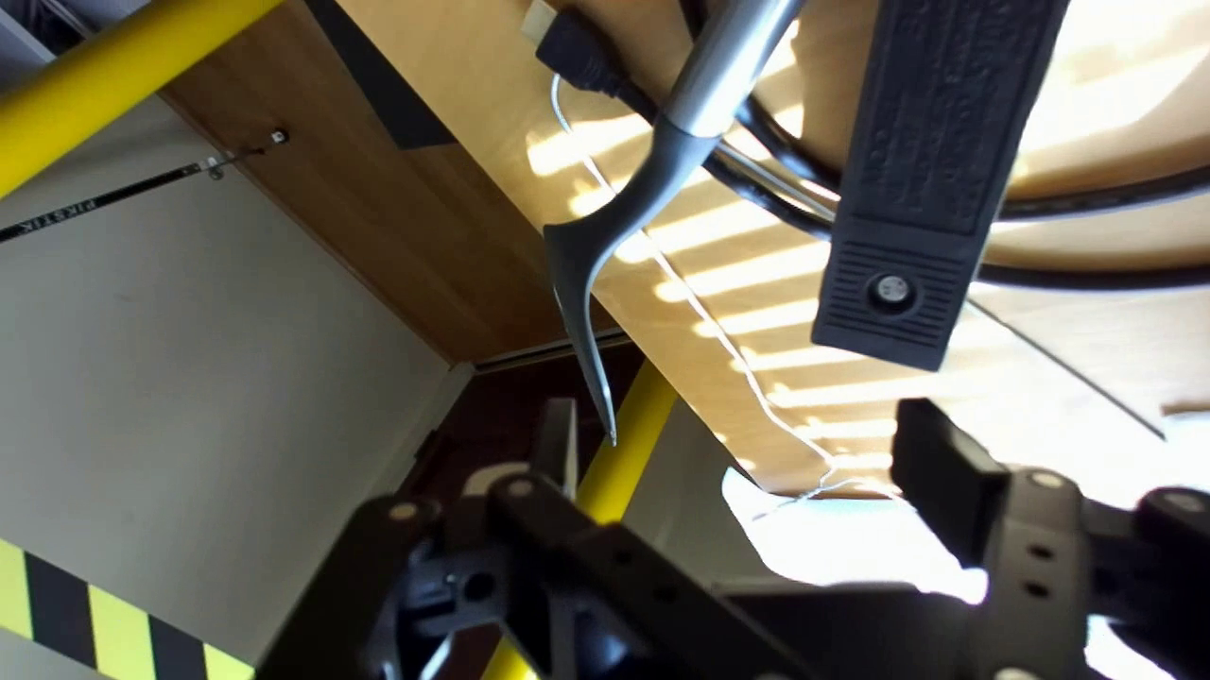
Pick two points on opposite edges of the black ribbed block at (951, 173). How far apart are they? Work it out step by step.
Actual span ≈ 3.7 cm
Edge pixels: (850, 149), (1006, 187)
Span in the image = √((1006 - 850)² + (187 - 149)²) = 161 px
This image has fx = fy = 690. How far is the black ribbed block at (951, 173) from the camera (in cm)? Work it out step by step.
Depth = focal length · actual span / span in the image = 690 · 3.7 / 161 = 15.9 cm
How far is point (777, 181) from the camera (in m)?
0.260
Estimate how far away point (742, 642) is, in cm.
7.5
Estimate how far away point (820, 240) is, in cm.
27.4
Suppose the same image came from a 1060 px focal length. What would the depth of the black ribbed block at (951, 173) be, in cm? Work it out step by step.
Depth = focal length · actual span / span in the image = 1060 · 3.7 / 161 = 24.4 cm
